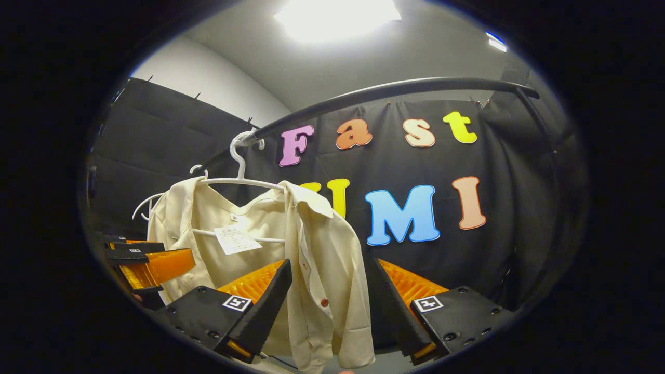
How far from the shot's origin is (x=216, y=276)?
0.602ft

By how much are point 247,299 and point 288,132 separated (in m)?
1.296

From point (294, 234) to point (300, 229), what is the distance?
0.016 metres

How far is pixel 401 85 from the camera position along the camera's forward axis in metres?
0.129

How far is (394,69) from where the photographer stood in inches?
64.50

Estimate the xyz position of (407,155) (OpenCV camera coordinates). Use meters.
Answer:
(0.387, -0.213, 0.803)

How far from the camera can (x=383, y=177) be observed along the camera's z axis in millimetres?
826

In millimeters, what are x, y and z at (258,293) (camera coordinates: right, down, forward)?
(-49, 76, 81)

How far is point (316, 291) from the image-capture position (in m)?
0.201

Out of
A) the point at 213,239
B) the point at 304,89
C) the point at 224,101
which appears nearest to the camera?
the point at 213,239

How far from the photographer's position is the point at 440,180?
69.3 centimetres

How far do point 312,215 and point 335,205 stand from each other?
0.674m

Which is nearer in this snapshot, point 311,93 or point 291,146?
point 291,146

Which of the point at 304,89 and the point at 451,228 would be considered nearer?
the point at 451,228

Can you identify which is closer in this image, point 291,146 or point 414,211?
point 414,211

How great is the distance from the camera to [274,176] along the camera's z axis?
1087 mm

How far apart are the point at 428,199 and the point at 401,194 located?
134 millimetres

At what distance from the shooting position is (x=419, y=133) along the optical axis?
810 millimetres

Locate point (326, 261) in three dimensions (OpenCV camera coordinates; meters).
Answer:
(-0.011, 0.123, 0.235)

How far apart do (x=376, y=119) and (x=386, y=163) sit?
15.15 inches

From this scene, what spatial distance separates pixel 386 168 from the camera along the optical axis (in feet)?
2.735

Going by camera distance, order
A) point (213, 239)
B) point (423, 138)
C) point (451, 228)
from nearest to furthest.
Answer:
1. point (213, 239)
2. point (451, 228)
3. point (423, 138)

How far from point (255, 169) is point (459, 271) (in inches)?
57.57
